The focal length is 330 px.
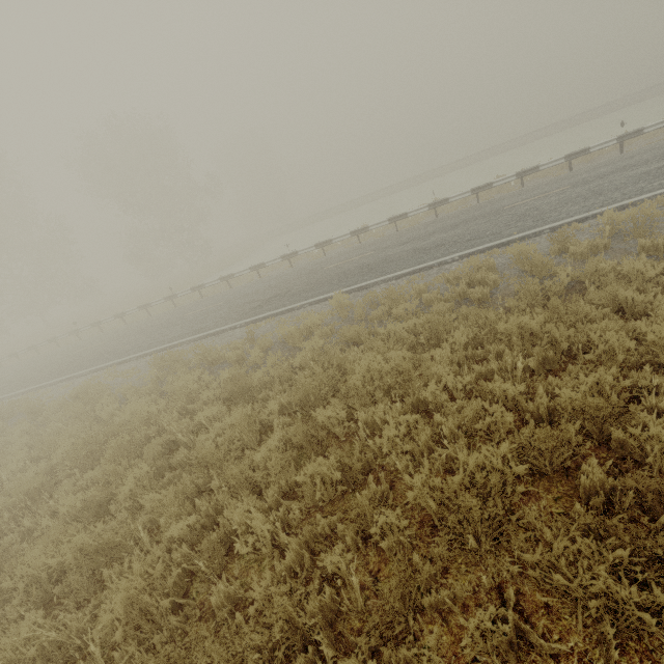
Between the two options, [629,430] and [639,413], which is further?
[639,413]

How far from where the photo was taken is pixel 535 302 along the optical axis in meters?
6.31

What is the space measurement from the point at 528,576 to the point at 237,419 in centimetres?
420

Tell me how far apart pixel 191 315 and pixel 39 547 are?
39.2ft

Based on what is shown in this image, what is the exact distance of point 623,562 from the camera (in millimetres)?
2225

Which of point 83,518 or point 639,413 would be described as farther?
point 83,518

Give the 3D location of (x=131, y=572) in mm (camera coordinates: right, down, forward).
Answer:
(-2302, 2754, 3807)

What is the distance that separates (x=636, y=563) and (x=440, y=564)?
1429mm

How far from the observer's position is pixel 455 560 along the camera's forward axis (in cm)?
310

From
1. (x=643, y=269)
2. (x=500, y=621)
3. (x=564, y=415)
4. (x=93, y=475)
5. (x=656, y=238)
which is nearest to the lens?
(x=500, y=621)

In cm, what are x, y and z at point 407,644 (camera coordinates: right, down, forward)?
(57, 237, 252)

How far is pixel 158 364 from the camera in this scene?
10.5m

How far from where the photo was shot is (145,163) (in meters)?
32.5

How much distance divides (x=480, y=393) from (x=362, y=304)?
4.61 m

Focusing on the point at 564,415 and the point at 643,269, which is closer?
the point at 564,415

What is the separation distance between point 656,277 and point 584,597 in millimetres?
6025

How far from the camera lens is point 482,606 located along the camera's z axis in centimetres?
273

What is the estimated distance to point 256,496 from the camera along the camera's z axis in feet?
15.0

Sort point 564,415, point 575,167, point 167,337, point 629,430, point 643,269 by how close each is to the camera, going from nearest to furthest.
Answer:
point 629,430, point 564,415, point 643,269, point 167,337, point 575,167

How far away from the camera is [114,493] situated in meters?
5.40

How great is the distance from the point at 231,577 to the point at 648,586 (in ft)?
12.4

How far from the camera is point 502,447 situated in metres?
3.22
